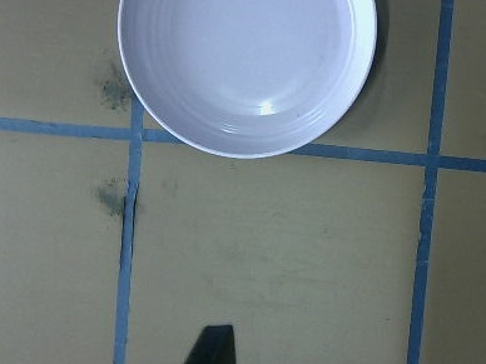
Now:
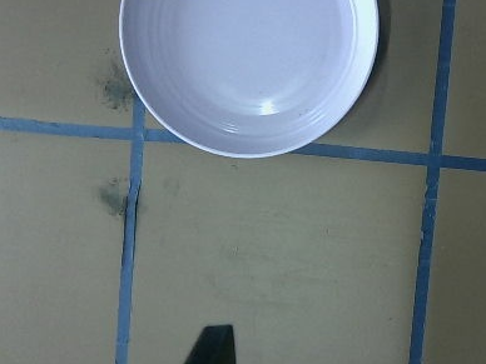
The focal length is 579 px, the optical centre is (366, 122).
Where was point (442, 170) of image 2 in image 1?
[440, 171]
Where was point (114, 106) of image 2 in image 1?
[113, 107]
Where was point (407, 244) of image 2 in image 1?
[405, 245]
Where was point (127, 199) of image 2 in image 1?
[125, 199]
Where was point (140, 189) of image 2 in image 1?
[139, 189]
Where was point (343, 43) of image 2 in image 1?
[342, 43]
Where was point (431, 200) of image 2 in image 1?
[429, 201]
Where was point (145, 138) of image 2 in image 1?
[144, 138]
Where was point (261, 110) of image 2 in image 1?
[260, 110]
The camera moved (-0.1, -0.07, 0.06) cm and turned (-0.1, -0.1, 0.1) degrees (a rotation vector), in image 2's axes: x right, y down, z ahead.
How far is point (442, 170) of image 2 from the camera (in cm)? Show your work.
In image 1: (440, 171)
Lens distortion: small
Without the rotation = (440, 171) rotated by (0.1, 0.1, -0.1) degrees = (441, 170)
Shift in x = 441 - 442 = -1 px, too small to triangulate
Depth ≈ 45.2 cm
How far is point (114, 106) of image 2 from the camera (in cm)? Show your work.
In image 1: (113, 107)
Lens distortion: small
Without the rotation = (113, 107) rotated by (0.1, 0.1, -0.1) degrees = (114, 106)
Shift in x = 114 - 114 = 0 px, too small to triangulate
Depth ≈ 47.0 cm
